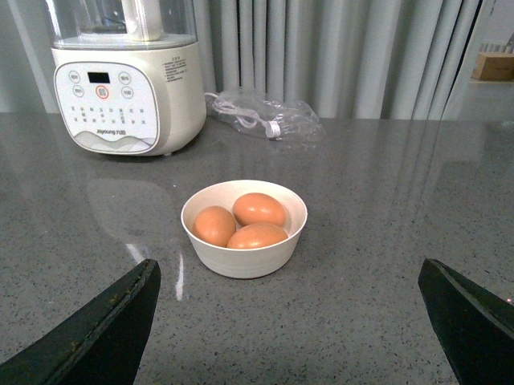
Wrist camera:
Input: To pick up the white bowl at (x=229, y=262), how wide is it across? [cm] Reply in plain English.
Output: The white bowl at (x=229, y=262) is roughly 10.9 centimetres across.
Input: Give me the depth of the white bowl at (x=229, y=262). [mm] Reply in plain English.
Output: The white bowl at (x=229, y=262) has a depth from the camera of 269 millimetres.
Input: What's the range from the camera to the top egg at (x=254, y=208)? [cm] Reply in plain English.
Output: The top egg at (x=254, y=208) is at a depth of 32.2 centimetres.
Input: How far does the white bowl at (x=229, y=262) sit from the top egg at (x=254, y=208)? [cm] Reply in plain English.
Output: distance from the top egg at (x=254, y=208) to the white bowl at (x=229, y=262) is roughly 7.2 centimetres
